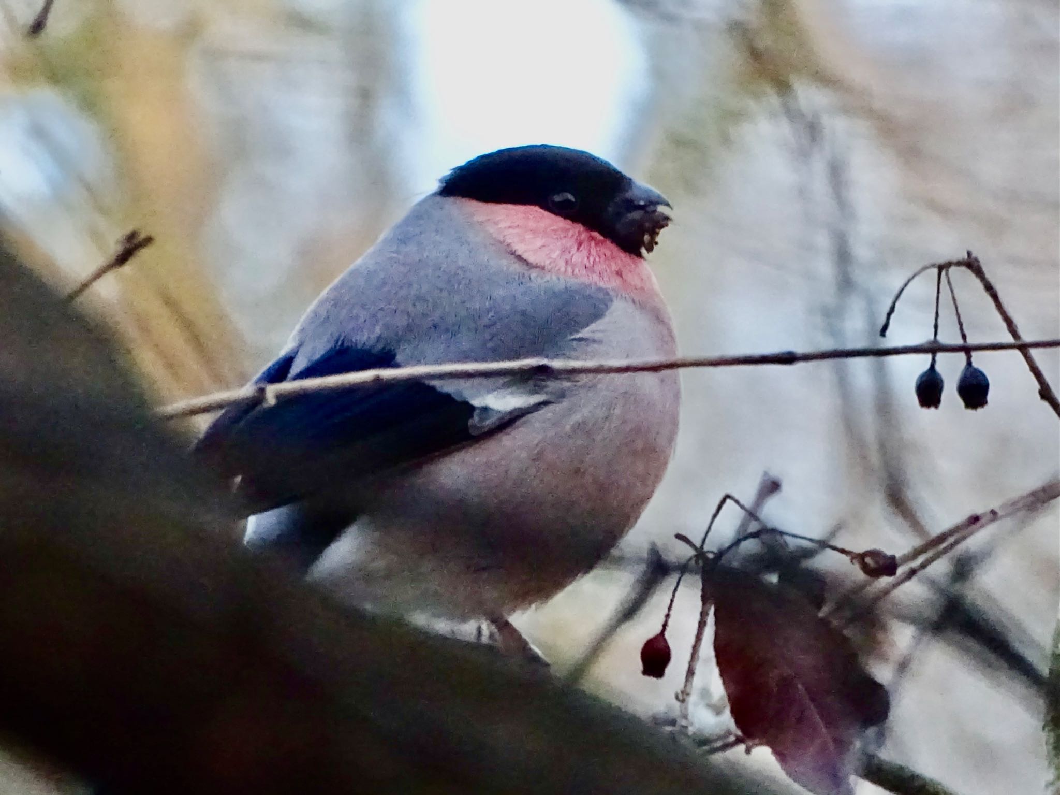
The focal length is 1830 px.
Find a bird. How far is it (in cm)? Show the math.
Position in the image: (470, 438)
Endpoints: (321, 586), (635, 184)
Size in pixels = sqrt((635 - 321)^2 + (586 - 184)^2) = 510 px
Real size: about 10.6 cm
Depth = focal length * real size / size in pixels = 1830 * 10.6 / 510 = 38.0 cm
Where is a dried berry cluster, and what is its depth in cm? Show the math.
Position in the image: (932, 375)
Endpoints: (922, 269), (965, 407)
Size in pixels = sqrt((965 - 922)^2 + (407 - 269)^2) = 145 px
Real size: about 2.9 cm
Depth = focal length * real size / size in pixels = 1830 * 2.9 / 145 = 36.6 cm
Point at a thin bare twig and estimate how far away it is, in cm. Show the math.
Position in the image: (696, 647)
Endpoints: (681, 725), (707, 568)
Size in pixels = sqrt((707 - 681)^2 + (725 - 568)^2) = 159 px
Real size: about 3.0 cm
Depth = focal length * real size / size in pixels = 1830 * 3.0 / 159 = 34.5 cm
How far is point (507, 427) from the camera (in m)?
0.38
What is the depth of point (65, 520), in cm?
22.7
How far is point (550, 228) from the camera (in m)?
0.44
